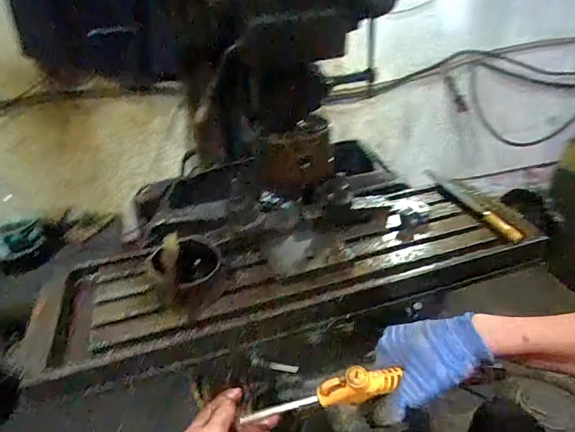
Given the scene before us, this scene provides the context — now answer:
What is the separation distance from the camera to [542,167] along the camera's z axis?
2417 mm

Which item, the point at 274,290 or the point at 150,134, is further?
the point at 150,134

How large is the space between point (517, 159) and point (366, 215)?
2.06 meters

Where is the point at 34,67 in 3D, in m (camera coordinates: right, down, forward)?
(-0.894, -0.525, 1.407)

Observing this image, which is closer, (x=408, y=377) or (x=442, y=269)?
(x=408, y=377)

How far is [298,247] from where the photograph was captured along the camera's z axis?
65.5 cm

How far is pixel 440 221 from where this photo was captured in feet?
2.40

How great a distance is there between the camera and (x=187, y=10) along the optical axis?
56.4 cm

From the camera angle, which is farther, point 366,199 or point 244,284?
point 366,199

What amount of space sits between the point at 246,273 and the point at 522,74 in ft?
6.99

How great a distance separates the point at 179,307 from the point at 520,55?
217.0 cm

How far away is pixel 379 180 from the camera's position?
2.729 ft

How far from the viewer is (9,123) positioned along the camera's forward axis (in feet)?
4.94

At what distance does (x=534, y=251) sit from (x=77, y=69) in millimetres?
1480

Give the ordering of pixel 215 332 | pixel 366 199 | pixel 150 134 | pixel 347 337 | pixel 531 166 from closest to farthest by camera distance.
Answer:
pixel 215 332
pixel 347 337
pixel 366 199
pixel 150 134
pixel 531 166

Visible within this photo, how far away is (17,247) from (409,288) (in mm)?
1324

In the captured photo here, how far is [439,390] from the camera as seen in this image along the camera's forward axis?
34.3 cm

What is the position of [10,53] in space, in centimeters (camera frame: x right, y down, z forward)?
(-93.4, -55.0, 134.4)

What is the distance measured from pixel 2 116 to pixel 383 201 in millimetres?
1510

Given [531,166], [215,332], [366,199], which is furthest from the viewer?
[531,166]

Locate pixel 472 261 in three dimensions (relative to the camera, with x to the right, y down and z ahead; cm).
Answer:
(30.0, 7.4, 64.5)

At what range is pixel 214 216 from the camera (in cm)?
78.2

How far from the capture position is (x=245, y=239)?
648 mm
